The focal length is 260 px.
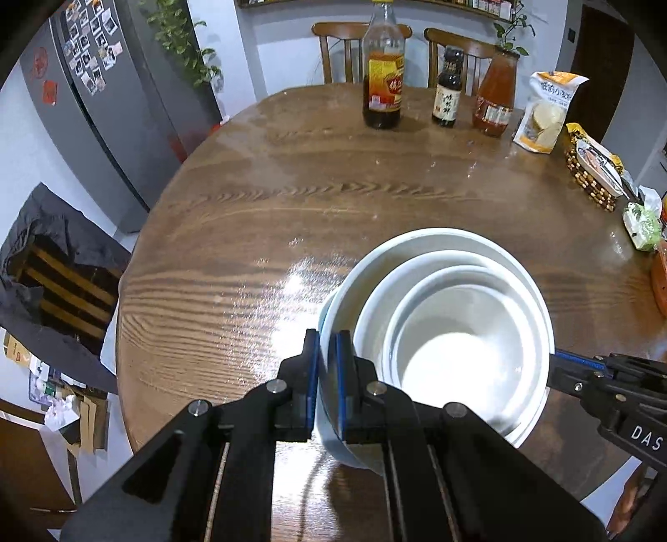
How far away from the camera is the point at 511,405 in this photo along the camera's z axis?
102mm

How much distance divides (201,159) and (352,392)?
44.7cm

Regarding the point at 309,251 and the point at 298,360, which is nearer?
the point at 298,360

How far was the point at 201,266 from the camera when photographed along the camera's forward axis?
0.847 ft

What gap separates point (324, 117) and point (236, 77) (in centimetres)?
101.1

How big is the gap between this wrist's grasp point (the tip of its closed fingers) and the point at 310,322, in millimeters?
93

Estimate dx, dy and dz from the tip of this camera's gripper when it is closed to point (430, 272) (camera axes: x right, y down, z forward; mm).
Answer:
(52, -35, 0)

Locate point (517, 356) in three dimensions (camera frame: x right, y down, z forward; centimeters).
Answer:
(10.8, 4.9, 11.6)

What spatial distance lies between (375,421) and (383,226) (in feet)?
0.74

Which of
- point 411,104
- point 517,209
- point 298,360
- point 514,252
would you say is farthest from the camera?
point 411,104

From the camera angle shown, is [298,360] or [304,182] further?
[304,182]

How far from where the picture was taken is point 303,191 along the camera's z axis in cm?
30.5

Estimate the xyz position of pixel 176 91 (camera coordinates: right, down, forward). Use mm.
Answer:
(-709, -810, 763)

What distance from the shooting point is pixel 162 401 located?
184 millimetres

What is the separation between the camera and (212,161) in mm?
364

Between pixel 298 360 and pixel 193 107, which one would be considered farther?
pixel 193 107

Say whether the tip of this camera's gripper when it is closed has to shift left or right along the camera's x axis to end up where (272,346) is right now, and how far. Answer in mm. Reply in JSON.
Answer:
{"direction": "left", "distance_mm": 54}

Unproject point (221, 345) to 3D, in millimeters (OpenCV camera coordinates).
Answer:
(-105, 67, 213)

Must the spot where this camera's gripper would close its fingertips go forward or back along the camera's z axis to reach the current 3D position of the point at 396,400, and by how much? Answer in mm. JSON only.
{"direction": "back", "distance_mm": 58}

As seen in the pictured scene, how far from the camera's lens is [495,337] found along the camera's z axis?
0.422ft

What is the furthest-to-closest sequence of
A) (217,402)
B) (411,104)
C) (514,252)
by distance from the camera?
(411,104), (514,252), (217,402)

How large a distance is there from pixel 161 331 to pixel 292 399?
8.85 inches

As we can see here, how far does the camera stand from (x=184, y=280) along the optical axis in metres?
0.25

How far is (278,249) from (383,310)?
16.8 centimetres

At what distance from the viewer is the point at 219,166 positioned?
0.35 metres

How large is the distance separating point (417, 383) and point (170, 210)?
37.6cm

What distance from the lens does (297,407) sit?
0.238ft
